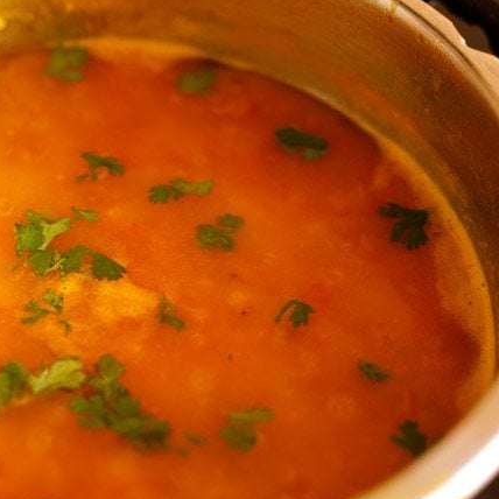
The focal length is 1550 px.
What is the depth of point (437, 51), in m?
0.41
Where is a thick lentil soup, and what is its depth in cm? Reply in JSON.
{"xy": [106, 302], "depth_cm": 40.7}
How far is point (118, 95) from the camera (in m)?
0.47
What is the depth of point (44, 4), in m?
0.48
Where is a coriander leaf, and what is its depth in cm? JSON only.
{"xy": [118, 408], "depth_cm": 38.1}
